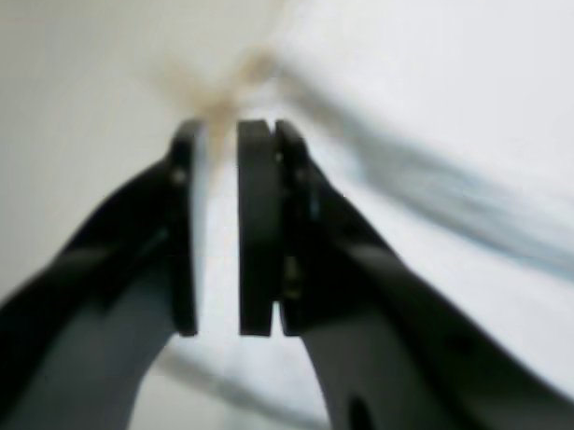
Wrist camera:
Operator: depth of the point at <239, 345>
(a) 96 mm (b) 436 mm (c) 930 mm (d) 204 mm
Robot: d
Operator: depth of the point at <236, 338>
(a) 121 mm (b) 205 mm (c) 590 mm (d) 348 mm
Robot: b
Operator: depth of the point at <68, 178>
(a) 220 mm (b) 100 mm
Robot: a
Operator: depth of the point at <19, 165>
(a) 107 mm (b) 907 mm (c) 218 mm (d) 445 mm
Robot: c
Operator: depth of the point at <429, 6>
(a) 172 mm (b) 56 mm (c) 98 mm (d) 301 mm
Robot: d
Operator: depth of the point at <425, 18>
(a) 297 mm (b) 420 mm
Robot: a
